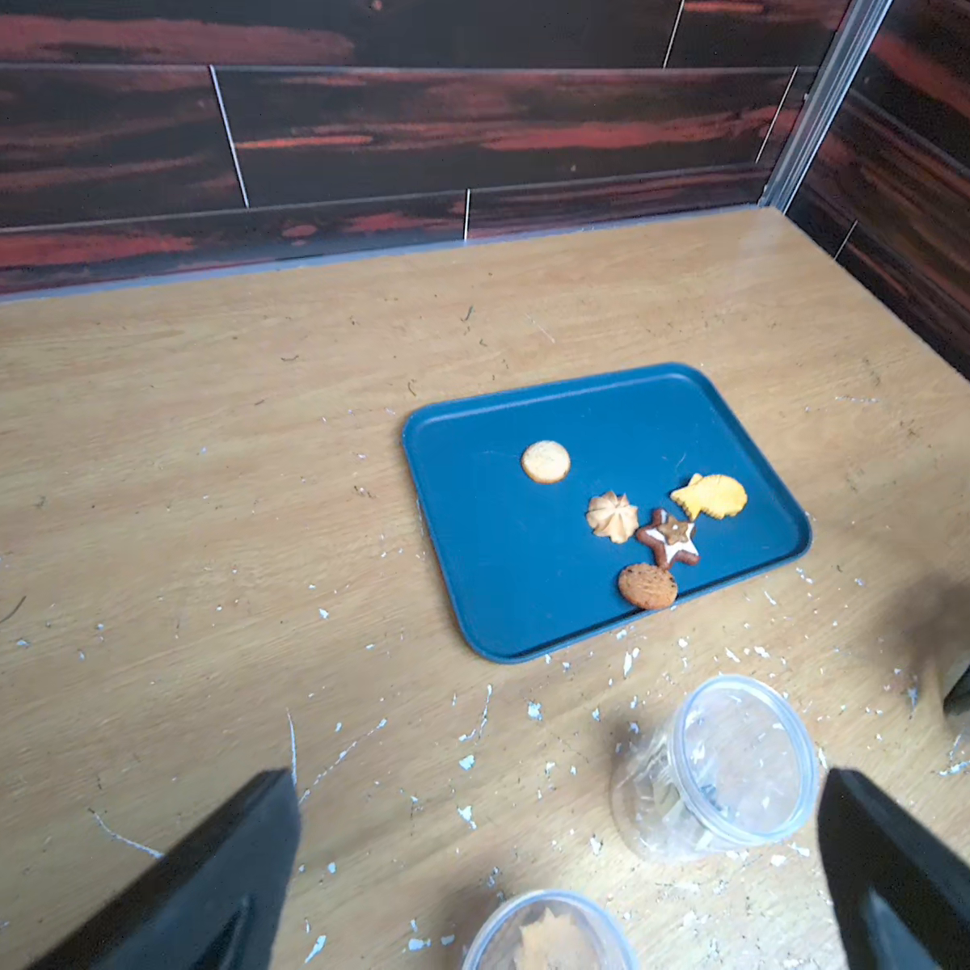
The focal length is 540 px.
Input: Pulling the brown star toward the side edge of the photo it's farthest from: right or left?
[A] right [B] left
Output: B
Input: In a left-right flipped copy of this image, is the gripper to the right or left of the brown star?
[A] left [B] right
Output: B
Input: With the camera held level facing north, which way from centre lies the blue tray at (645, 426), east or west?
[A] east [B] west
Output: A
